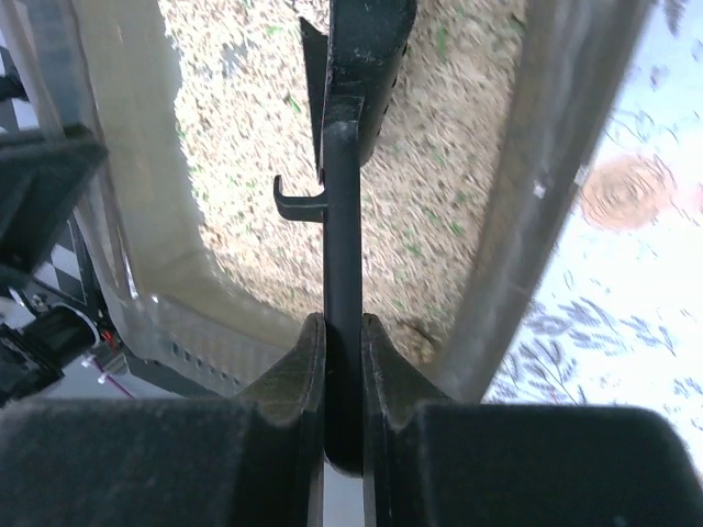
distance from the surface at <309, 159> to the surface at <265, 434> is roughly 9.5 inches
The z-distance from the camera to the surface at <309, 159> is 10.5 inches.
Checking the surface at <99, 174> against the surface at <598, 54>, the farther from the camera turns out to be the surface at <99, 174>.
The z-distance from the camera to the surface at <53, 506> is 1.2 inches.
Comparing the surface at <345, 452> with the surface at <454, 277>, the object at greater depth is the surface at <454, 277>.
The surface at <345, 452> and the surface at <598, 54> are 7.4 inches apart.
